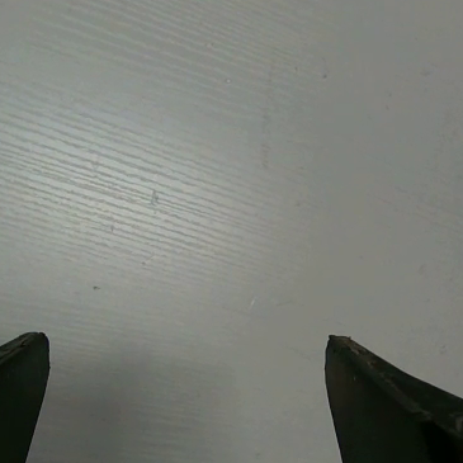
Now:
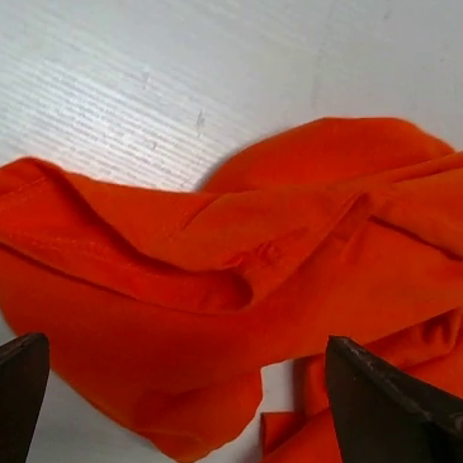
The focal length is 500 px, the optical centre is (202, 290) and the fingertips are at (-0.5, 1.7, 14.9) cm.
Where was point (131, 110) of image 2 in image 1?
[85, 199]
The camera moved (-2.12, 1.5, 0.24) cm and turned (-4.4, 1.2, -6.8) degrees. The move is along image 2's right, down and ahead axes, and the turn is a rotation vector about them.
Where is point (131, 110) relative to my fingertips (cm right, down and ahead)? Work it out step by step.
In image 1: (85, 199)
Lens distortion: small
Without the rotation = (85, 199) rotated by (4.4, -1.2, 6.8) degrees = (86, 144)
Parallax in x = 86 - 131 = -45 px
Pixels from centre = 86 - 202 = -116 px
Depth = (focal length * move right - pixels from centre * move ahead) / parallax = (500 * (-2.12) - (-116) * 0.24) / (-45) = (-1060 - (-27.84)) / (-45) = -1032.16 / (-45) = 22.9 cm
Right of the camera = (x - centre x) * depth / focal length = (131 - 202) * 22.9 / 500 = -3.3 cm
Down from the camera = (y - centre y) * depth / focal length = (110 - 290) * 22.9 / 500 = -8.2 cm
From the fingertips = (right, down, depth) - fingertips = (-3.3, -8.2, 22.9) - (-0.5, 1.7, 14.9) = (-2.8, -9.9, 8.0) cm
Is that point where the fingertips would close? no
